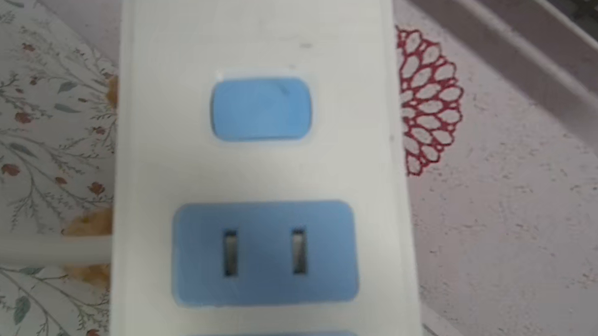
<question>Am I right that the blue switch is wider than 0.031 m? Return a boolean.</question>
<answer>False</answer>
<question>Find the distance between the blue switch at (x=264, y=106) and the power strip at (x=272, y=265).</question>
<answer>~0.031 m.</answer>
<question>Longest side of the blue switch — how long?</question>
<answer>~0.021 m.</answer>
